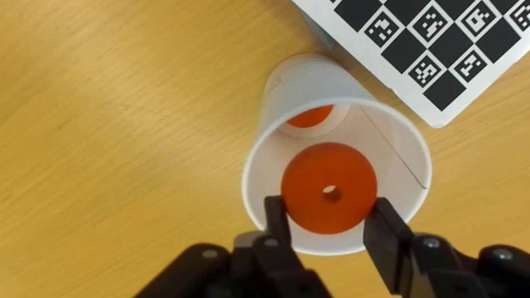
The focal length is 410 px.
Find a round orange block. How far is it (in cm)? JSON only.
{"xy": [326, 168], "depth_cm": 16.2}
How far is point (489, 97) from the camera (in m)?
0.286
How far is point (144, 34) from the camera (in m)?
0.261
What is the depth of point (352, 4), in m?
0.233
